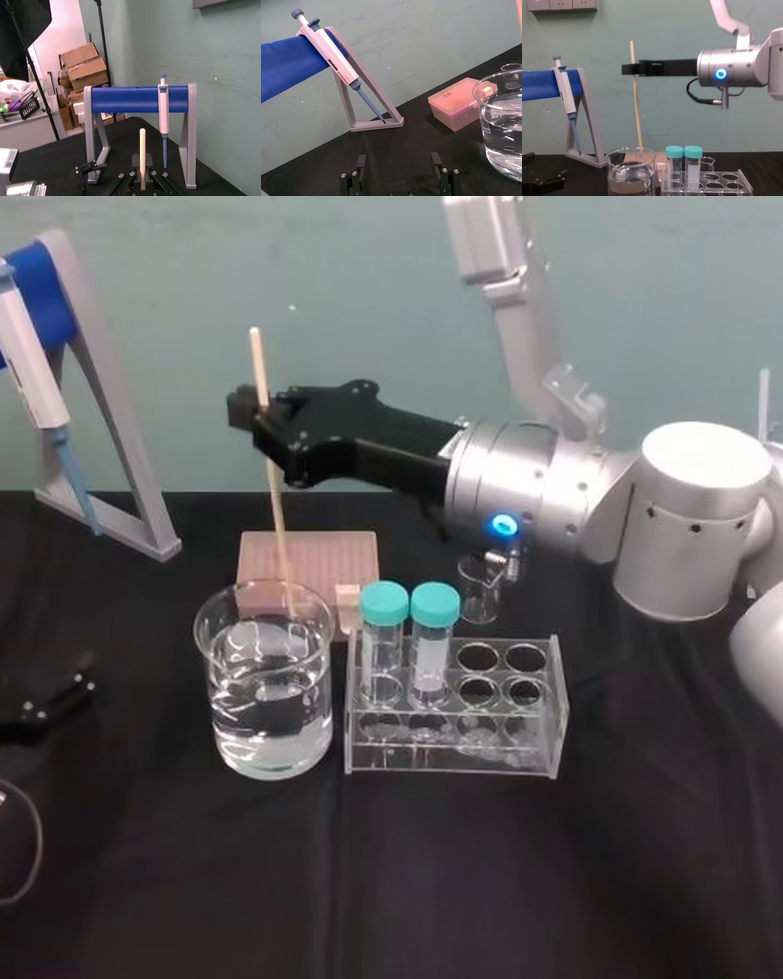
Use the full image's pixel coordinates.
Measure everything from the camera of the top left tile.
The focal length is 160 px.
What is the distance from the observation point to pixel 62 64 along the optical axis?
7.407 feet

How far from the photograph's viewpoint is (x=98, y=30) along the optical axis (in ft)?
6.092

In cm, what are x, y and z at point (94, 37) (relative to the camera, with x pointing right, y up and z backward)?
(-47.4, 80.4, -203.4)

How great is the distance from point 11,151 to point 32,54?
2.370m

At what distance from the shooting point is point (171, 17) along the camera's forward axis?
832mm

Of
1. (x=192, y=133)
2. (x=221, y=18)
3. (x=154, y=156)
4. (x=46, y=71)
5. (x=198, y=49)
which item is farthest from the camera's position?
(x=46, y=71)

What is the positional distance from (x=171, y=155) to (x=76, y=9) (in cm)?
242.4

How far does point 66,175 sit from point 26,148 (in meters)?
0.821

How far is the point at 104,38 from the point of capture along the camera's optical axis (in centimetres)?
100.0

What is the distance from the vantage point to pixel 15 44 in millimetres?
931

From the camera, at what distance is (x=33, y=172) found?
0.544 meters

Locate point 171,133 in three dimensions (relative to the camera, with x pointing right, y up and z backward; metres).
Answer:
(0.271, -0.228, -1.094)

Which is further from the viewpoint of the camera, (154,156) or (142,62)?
(142,62)

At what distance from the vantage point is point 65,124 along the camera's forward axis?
83.08 inches

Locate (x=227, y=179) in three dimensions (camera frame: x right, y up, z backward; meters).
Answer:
(0.475, -0.394, -0.791)

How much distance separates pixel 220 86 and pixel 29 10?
1.113 metres

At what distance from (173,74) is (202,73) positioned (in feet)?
0.646

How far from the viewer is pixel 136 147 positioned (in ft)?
2.015

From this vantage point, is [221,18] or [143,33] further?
[143,33]

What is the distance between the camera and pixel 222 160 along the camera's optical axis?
0.787 m

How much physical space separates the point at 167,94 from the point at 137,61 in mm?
918

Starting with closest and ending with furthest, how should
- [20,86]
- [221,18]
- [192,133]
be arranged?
[192,133], [221,18], [20,86]
